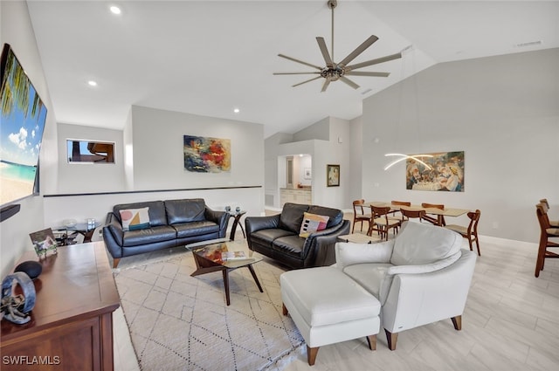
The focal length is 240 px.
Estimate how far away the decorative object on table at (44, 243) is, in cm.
189.6
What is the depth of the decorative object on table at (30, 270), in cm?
147.4
